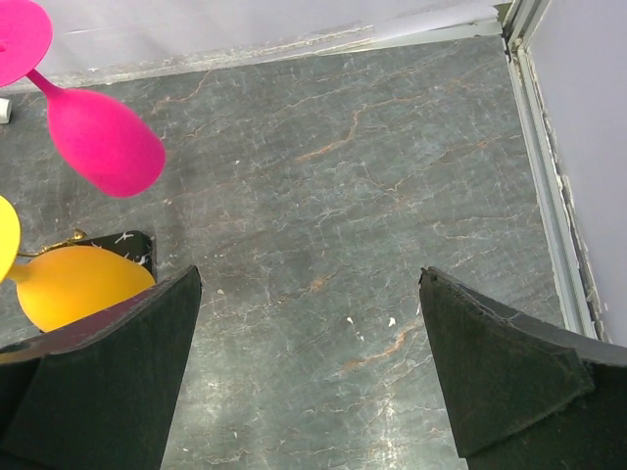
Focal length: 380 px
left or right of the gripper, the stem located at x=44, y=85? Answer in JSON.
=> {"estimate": "left"}
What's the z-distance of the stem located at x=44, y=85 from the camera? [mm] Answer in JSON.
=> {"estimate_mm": 289}
